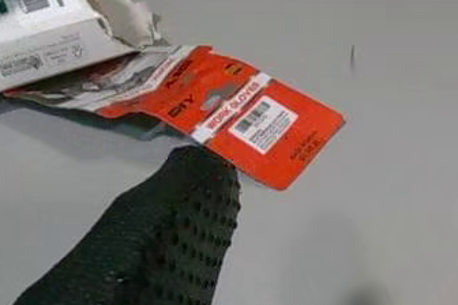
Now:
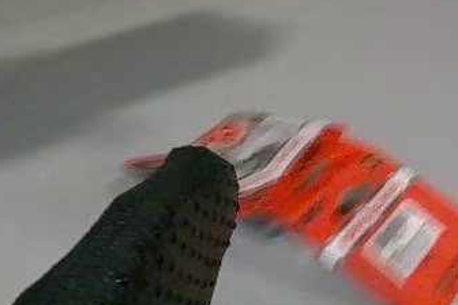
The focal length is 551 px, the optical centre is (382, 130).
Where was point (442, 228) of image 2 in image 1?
[298, 113]
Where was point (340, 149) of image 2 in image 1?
[206, 62]
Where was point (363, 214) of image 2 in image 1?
[227, 106]
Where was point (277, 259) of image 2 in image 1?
[154, 156]
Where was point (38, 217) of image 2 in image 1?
out of view
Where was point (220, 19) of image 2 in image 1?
out of view
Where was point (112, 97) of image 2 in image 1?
out of view
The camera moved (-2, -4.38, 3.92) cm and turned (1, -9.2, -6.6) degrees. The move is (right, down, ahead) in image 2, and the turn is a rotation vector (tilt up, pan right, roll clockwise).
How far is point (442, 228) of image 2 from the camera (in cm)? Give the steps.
In image 1: (298, 113)
Lens distortion: small
Without the rotation = (298, 113) rotated by (-1, 9.2, 6.6) degrees = (389, 118)
Parallax in y = 118 - 228 = -110 px
Pixels from centre = 118 - 130 = -12 px
Depth = (focal length × move down - pixels from centre × move ahead) / parallax = (551 × (-4.38) - (-12) × 3.92) / (-110) = (-2413.38 - (-47.04)) / (-110) = -2366.34 / (-110) = 21.5 cm
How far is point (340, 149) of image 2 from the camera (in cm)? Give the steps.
In image 1: (206, 62)
Lens distortion: small
Without the rotation = (206, 62) rotated by (-1, 9.2, 6.6) degrees = (308, 60)
Parallax in y = 60 - 149 = -89 px
Pixels from centre = 60 - 130 = -70 px
Depth = (focal length × move down - pixels from centre × move ahead) / parallax = (551 × (-4.38) - (-70) × 3.92) / (-89) = (-2413.38 - (-274.4)) / (-89) = -2138.98 / (-89) = 24.0 cm
